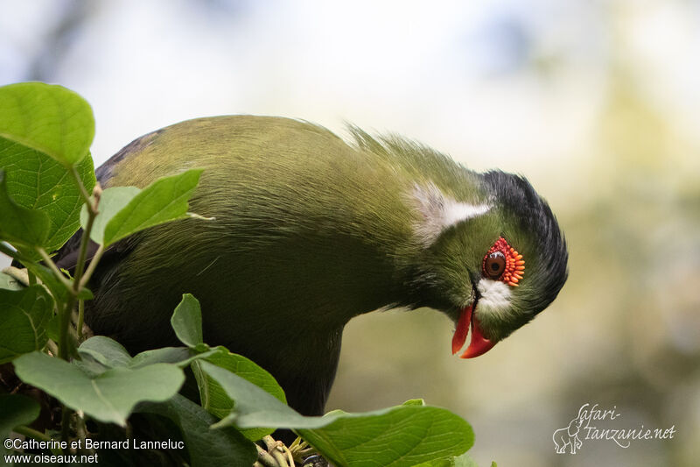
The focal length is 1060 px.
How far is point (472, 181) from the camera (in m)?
0.482
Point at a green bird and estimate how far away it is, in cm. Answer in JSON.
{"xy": [320, 245], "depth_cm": 44.0}
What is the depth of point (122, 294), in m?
0.440
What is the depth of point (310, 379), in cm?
48.3
